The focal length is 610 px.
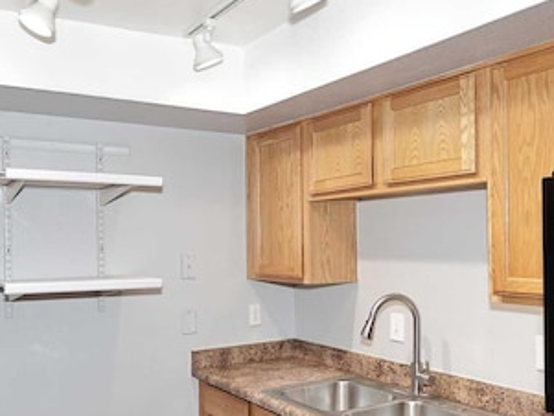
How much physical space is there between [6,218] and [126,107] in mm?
698

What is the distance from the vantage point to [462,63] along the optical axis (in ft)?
6.84

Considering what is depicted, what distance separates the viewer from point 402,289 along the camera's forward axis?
2679 mm

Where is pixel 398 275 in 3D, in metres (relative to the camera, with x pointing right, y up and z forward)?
(0.52, -0.30, 2.70)

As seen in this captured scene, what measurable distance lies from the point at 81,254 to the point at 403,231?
1431 mm

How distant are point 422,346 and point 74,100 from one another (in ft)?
5.75

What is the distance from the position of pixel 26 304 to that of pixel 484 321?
1873mm

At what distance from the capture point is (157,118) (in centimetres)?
277

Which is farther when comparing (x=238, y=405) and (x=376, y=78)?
(x=238, y=405)

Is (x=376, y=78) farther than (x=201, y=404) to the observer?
No

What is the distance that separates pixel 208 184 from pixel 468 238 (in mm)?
1284

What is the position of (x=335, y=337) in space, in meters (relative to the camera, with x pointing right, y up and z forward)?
(0.29, -0.65, 3.02)

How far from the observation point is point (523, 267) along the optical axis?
191 centimetres

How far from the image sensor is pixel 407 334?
2.64 m

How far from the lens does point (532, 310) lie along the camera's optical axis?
7.16 ft

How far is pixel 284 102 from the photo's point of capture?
255 centimetres

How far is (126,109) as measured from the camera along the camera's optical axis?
8.49ft

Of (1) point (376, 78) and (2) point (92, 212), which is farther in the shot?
(2) point (92, 212)

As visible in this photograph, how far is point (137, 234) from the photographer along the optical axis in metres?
2.82

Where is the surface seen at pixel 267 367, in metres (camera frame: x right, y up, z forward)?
(-0.05, -0.79, 2.99)

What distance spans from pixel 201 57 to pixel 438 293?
1327 millimetres
